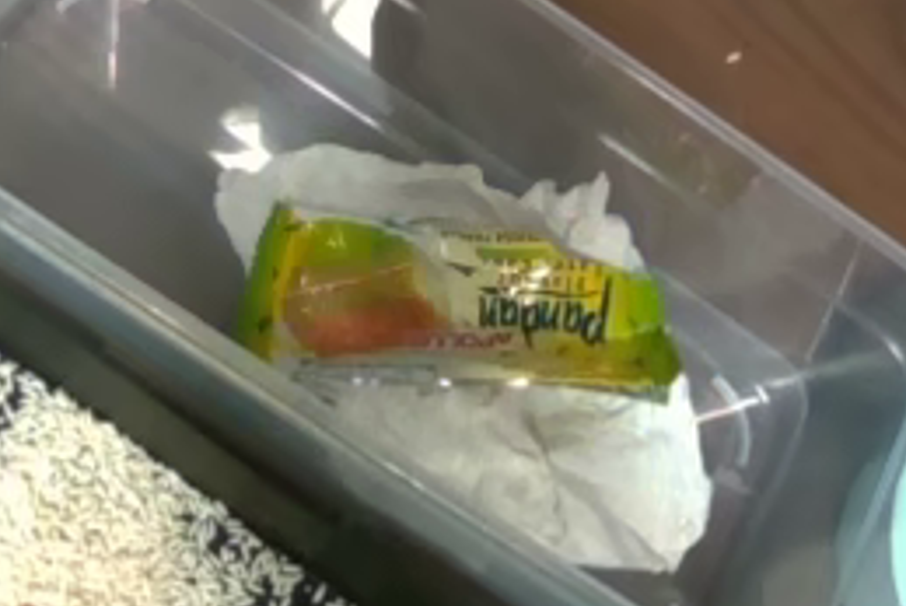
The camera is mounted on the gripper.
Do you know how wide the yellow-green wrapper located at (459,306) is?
I'd put it at 5.1 cm.

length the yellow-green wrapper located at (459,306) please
13.2 cm end to end.

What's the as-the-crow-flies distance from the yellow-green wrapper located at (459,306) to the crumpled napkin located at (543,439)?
Looks like 4.9 cm.

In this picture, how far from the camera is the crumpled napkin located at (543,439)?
It's roughly 35.4 cm from the lens.

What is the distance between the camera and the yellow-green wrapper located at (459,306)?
Depth: 35.1 cm.

